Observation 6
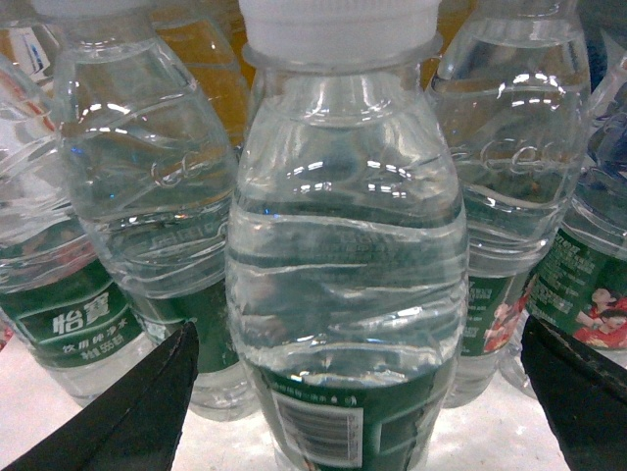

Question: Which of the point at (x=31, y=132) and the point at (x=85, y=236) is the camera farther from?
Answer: the point at (x=85, y=236)

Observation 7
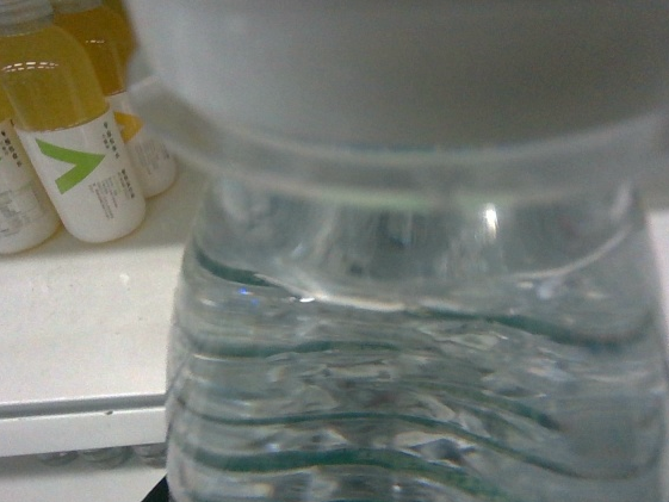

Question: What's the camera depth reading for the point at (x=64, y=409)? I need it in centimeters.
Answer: roughly 26.9 centimeters

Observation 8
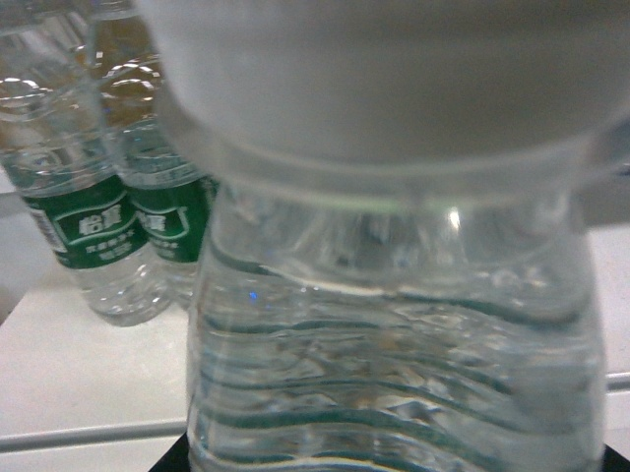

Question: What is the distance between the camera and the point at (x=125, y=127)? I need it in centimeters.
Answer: roughly 20.2 centimeters

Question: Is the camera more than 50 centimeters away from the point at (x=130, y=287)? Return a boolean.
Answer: false

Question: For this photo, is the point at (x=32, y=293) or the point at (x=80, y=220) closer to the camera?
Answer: the point at (x=80, y=220)

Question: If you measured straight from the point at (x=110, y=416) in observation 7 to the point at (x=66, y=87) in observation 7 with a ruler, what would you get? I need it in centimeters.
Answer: roughly 21.6 centimeters

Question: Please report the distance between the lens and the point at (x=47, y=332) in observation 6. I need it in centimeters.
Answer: roughly 17.1 centimeters

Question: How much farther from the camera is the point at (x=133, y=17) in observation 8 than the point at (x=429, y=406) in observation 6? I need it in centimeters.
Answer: 9.7 centimeters

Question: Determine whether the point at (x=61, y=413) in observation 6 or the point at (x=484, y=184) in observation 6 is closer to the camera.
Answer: the point at (x=484, y=184) in observation 6

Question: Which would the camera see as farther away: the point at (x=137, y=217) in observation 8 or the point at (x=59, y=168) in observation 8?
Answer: the point at (x=137, y=217) in observation 8

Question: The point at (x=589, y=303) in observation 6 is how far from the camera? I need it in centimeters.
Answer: roughly 16.8 centimeters

